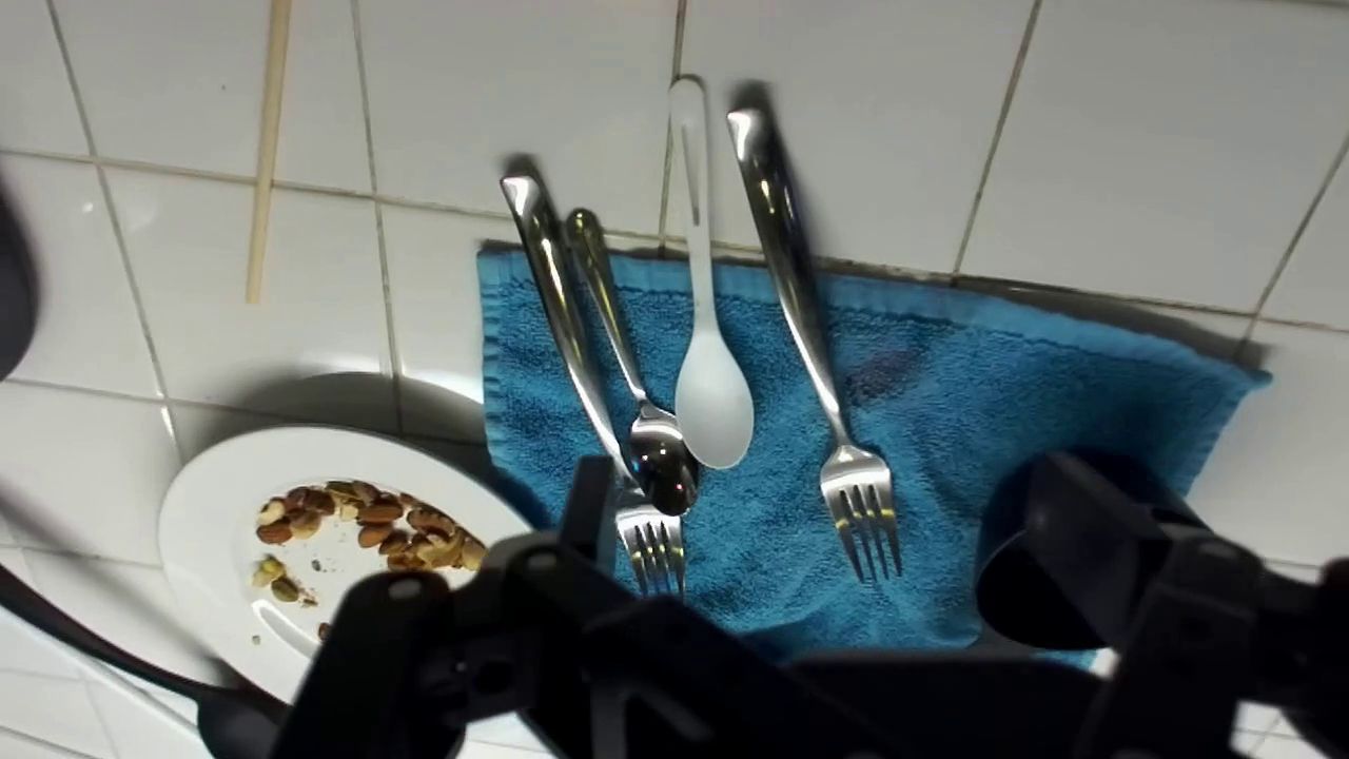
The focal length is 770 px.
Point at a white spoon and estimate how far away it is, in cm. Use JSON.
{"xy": [714, 402], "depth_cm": 31.3}
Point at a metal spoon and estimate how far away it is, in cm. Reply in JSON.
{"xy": [662, 460], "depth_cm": 32.3}
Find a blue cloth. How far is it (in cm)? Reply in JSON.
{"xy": [985, 381], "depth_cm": 30.3}
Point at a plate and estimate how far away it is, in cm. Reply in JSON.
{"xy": [259, 630], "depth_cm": 40.9}
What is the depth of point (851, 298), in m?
0.29
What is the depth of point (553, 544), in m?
0.12
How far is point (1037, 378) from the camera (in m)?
0.30
